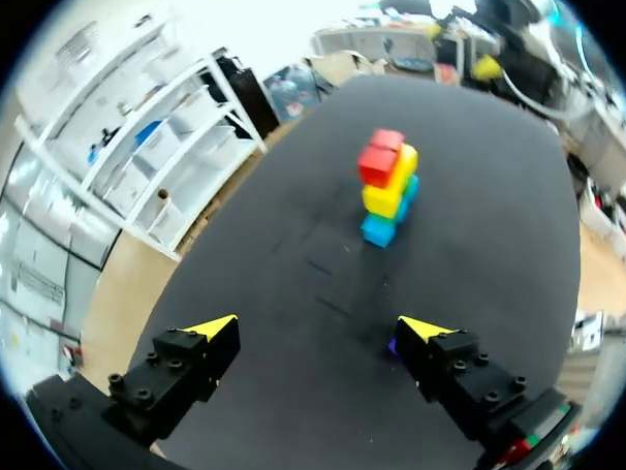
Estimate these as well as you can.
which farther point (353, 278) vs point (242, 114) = Point (242, 114).
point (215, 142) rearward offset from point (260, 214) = 108.2 centimetres.
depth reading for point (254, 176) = 43.4 centimetres.
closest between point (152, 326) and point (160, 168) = Point (152, 326).
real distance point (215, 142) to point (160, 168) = 51.7 centimetres.
